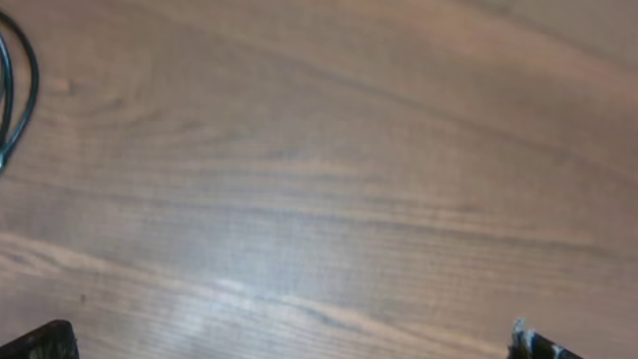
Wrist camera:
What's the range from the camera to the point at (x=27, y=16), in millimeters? 332 millimeters, roughly.
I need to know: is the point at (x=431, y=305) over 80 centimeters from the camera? no
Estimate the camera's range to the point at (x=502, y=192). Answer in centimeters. About 44.6 centimeters.
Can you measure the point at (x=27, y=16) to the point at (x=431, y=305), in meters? It's about 0.400 meters.
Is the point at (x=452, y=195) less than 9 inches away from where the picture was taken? no
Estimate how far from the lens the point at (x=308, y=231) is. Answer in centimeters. Maybe 36.0 centimeters.
